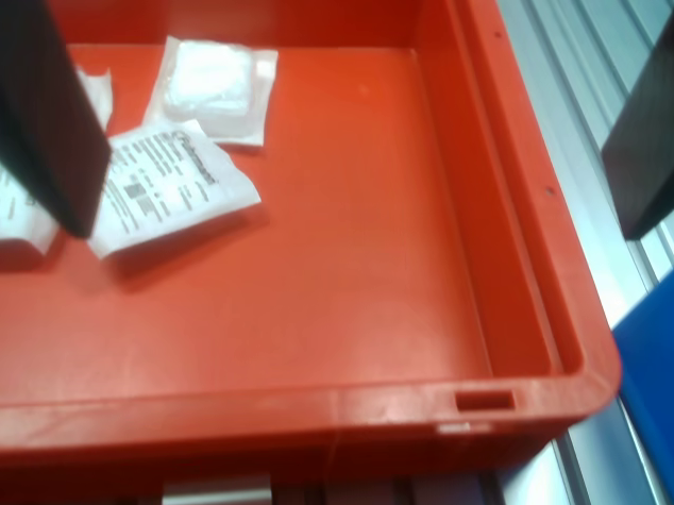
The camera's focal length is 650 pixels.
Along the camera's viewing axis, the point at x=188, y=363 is 0.311 m out.
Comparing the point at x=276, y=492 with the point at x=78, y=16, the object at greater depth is the point at x=78, y=16.
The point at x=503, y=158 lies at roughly 0.311 m from the camera.
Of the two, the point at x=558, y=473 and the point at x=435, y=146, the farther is the point at x=435, y=146.
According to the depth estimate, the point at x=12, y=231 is 0.308 m from the camera.
